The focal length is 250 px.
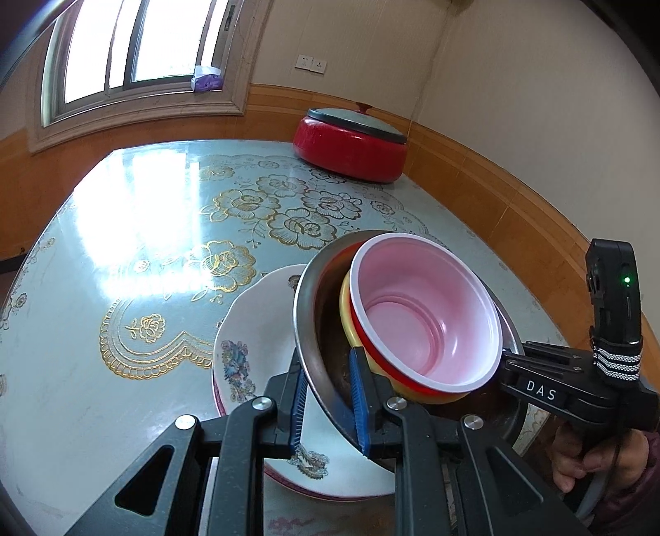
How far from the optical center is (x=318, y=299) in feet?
0.454

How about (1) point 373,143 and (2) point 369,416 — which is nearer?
(2) point 369,416

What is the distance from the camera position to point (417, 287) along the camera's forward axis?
0.197 metres

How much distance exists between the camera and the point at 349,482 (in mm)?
114

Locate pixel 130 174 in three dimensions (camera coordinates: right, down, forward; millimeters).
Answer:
(-449, -257, 399)

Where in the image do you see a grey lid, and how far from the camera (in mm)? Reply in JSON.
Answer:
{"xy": [357, 122], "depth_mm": 517}

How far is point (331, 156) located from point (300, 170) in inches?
3.28

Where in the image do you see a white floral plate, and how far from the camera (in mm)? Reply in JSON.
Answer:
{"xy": [256, 330], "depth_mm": 182}

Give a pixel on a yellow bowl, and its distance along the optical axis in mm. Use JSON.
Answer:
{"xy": [345, 313], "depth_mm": 134}

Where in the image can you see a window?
(136,45)

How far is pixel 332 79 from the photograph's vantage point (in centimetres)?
107.8

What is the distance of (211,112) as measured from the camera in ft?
3.174

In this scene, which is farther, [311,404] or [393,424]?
[311,404]

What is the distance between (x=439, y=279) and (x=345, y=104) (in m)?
1.498

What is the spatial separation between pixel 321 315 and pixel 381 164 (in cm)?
57.3

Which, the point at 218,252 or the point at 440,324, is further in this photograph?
the point at 218,252

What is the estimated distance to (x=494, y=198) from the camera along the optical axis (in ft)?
3.537

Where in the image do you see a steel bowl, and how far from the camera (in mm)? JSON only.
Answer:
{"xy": [307, 325], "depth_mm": 118}

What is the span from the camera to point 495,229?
110.8 cm

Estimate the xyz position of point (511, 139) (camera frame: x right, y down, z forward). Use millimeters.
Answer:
(946, -770, 885)

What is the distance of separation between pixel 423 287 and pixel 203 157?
0.607 metres

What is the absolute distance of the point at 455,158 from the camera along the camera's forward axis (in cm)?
124.6
